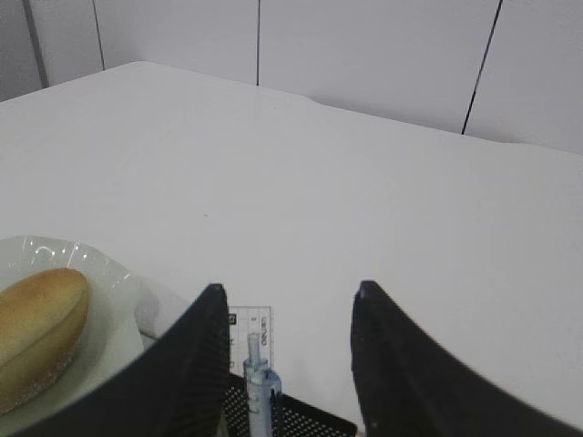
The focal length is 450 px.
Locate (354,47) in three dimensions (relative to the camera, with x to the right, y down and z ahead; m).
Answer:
(0.105, -0.262, 0.767)

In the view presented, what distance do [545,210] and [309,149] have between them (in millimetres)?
319

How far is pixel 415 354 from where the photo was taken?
0.081m

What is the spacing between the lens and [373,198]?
21.91 inches

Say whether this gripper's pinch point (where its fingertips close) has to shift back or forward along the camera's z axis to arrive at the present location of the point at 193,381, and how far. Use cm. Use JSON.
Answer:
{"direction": "back", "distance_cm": 4.0}

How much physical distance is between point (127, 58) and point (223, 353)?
1022 mm

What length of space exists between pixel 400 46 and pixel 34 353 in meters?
0.661

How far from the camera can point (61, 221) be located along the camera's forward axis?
482mm

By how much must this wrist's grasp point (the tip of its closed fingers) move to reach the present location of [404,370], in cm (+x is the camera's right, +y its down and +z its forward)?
(2.0, 0.4, -4.5)

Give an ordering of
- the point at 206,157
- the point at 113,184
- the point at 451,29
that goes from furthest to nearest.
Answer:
the point at 451,29
the point at 206,157
the point at 113,184

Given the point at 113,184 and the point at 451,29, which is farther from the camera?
the point at 451,29

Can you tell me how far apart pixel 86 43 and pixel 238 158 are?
0.635m

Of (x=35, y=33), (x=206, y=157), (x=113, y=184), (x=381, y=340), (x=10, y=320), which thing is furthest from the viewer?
(x=35, y=33)

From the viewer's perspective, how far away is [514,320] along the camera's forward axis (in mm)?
395

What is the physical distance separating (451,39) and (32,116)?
2.187 ft

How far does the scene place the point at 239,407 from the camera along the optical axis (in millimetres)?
208

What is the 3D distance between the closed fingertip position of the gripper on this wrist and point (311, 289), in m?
0.299

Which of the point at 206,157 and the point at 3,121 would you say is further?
the point at 3,121

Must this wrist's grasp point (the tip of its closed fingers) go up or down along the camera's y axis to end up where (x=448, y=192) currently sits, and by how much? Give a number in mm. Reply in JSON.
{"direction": "up", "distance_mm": 36}

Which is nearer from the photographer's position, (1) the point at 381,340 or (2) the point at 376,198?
(1) the point at 381,340

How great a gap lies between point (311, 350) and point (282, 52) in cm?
61.8

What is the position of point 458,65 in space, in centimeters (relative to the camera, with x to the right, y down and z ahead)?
(26.0, -21.4, 70.9)

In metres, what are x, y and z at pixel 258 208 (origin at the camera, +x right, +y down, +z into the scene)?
(-0.041, 0.010, 0.524)

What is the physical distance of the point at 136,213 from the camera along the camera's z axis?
19.76 inches

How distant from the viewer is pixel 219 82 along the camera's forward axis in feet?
2.959

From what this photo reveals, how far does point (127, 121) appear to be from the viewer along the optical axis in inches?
28.10

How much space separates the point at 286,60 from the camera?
0.835 m
